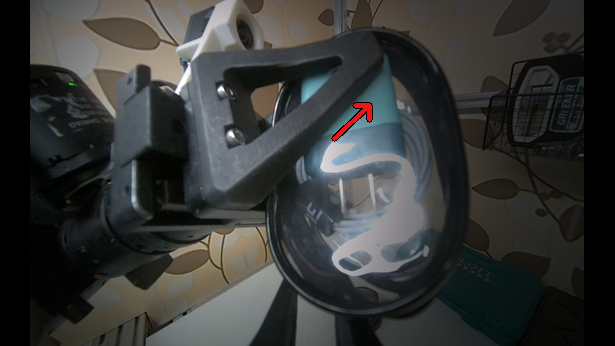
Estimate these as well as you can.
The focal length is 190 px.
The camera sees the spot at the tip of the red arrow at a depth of 7.4 centimeters.
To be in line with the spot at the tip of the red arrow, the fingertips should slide 2.1 centimeters right.
